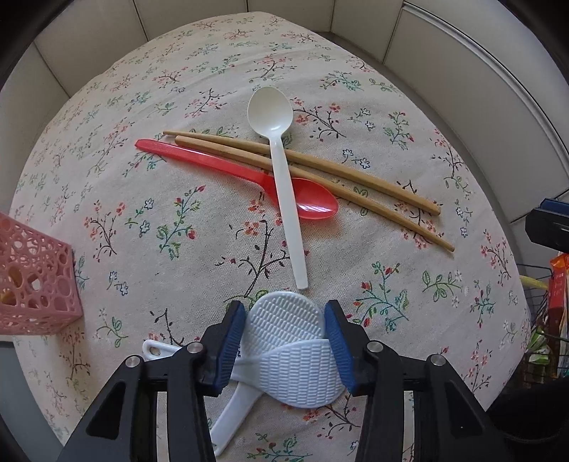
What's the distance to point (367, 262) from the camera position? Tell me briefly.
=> Depth: 133 mm.
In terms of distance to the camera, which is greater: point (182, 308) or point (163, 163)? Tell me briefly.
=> Point (163, 163).
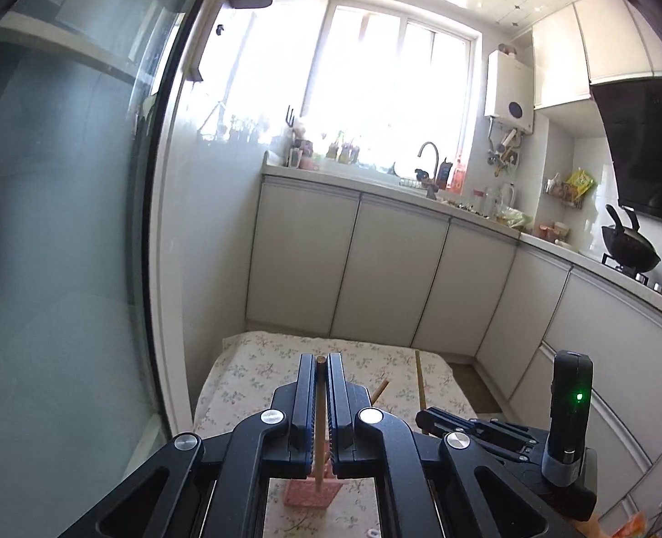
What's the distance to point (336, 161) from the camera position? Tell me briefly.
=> Depth: 1609 mm.
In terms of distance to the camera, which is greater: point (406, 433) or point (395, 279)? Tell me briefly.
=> Point (395, 279).
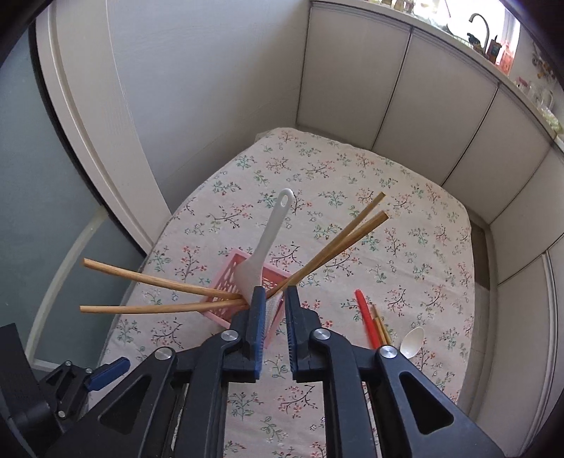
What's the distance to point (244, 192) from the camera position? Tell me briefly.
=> Depth: 398 mm.
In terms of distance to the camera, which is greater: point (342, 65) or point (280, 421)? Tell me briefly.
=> Point (342, 65).
